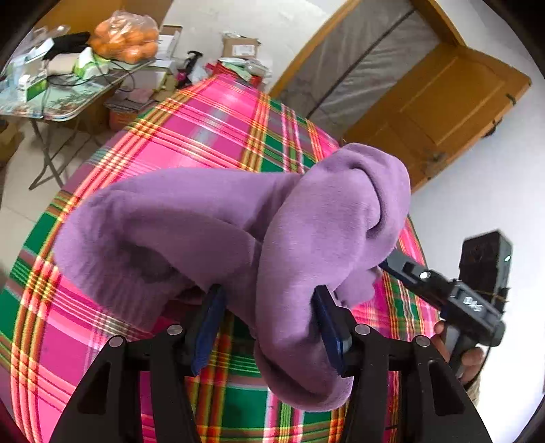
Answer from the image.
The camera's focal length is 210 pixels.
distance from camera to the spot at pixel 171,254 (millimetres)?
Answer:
It's roughly 120mm from the lens.
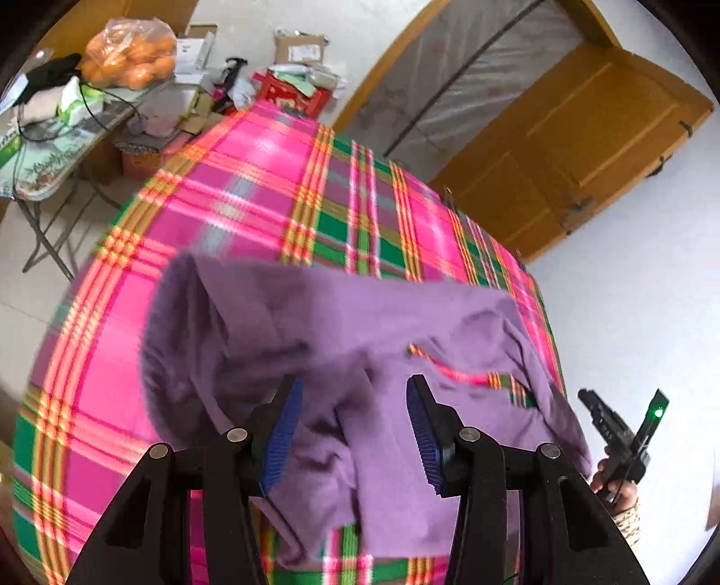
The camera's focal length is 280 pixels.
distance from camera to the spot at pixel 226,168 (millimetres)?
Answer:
It's roughly 241mm from the lens.
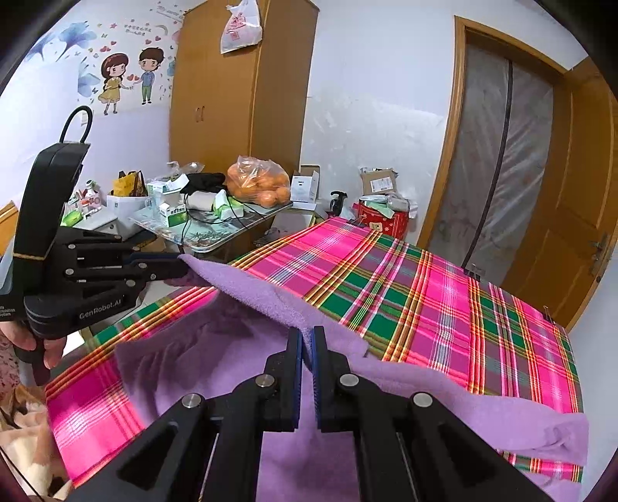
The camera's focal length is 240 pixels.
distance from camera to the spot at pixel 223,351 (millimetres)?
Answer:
It's roughly 236mm from the lens.
